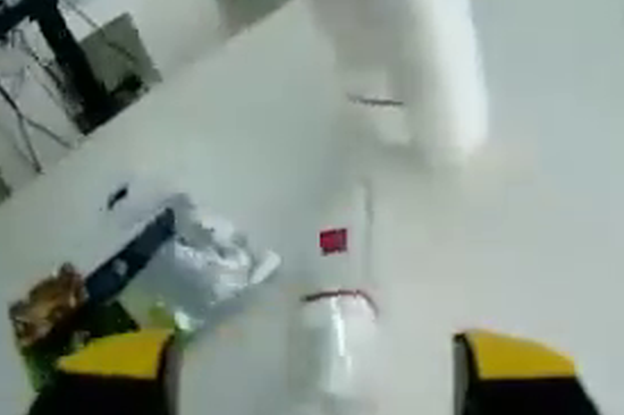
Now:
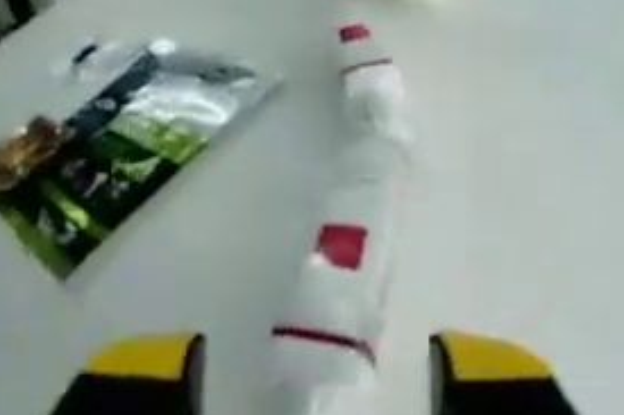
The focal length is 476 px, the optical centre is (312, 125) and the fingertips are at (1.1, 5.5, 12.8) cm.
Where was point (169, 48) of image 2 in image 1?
[184, 209]
